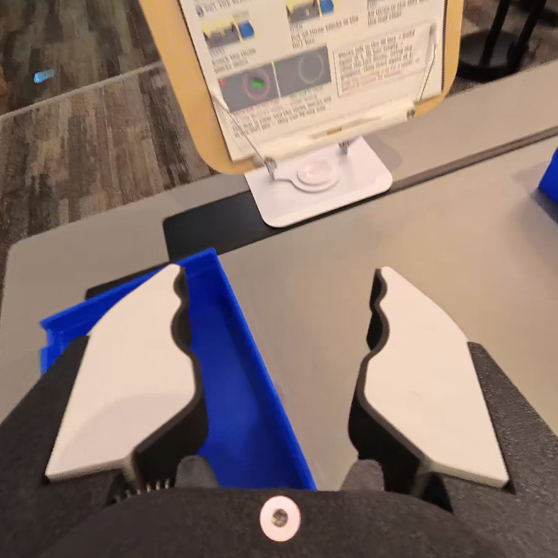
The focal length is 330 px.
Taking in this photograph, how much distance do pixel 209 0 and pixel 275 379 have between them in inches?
15.96

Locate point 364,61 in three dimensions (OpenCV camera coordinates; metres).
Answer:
(0.099, -0.250, 0.385)

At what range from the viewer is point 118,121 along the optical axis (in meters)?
2.11

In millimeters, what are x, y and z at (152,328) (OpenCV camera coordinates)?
(-35, 14, 92)

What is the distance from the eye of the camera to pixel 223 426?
386mm

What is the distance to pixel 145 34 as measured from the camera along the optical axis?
2711mm

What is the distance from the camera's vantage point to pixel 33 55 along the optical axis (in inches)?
111.18

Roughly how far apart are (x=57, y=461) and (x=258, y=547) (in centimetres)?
4.0

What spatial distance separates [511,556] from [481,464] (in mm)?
14

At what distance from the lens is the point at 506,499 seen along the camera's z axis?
0.06 metres

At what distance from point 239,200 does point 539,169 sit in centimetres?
48.4

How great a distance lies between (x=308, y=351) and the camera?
420mm

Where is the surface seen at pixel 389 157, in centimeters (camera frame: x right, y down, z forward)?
(19.4, -21.1, 58.0)

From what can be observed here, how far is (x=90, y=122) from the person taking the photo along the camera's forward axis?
84.50 inches

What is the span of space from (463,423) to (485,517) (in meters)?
0.02

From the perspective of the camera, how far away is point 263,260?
19.82 inches

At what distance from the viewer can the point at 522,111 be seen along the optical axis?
0.59 metres
